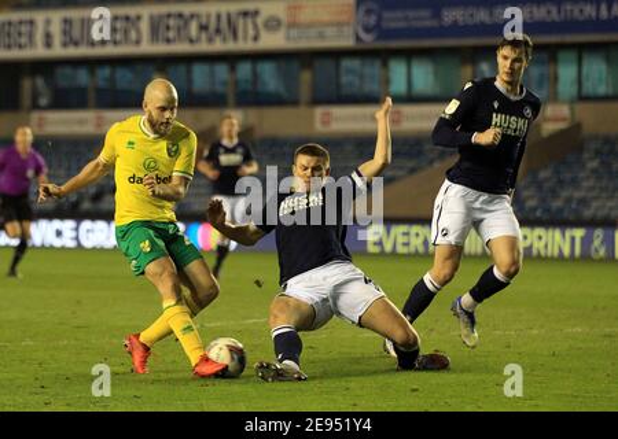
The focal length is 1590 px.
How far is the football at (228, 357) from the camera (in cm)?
1115.6
